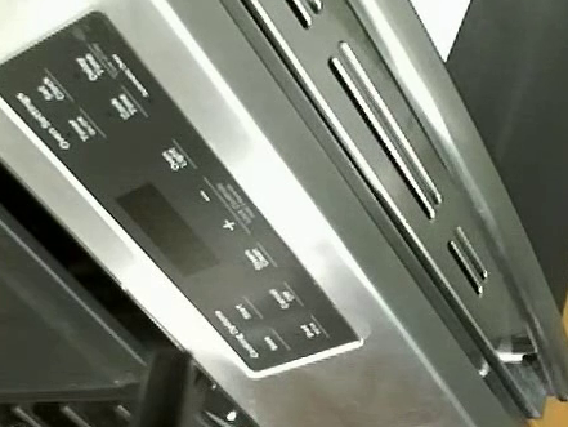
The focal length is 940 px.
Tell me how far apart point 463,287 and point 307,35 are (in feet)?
0.714

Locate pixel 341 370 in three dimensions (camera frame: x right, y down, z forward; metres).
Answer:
(0.035, 0.097, 0.573)

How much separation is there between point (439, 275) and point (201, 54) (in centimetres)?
28.4

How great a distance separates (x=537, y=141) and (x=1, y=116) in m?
0.565

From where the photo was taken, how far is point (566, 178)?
3.067ft

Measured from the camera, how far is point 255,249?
0.519m

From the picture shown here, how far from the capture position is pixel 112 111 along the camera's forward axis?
1.536ft

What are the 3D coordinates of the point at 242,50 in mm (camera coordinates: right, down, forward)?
(-20, -78, 464)

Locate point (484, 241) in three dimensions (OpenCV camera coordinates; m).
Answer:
(0.142, 0.021, 0.669)

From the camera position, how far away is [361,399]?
0.588m

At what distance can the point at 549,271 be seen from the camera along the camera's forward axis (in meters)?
0.851

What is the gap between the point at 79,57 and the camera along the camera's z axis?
17.69 inches

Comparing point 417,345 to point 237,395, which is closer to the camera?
point 417,345

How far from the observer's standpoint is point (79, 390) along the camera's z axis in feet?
2.074

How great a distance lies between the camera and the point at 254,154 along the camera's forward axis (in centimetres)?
47.6

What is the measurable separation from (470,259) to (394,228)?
92mm

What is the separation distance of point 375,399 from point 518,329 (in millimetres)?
174

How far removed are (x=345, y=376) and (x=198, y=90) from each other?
21.4cm

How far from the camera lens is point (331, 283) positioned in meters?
0.525
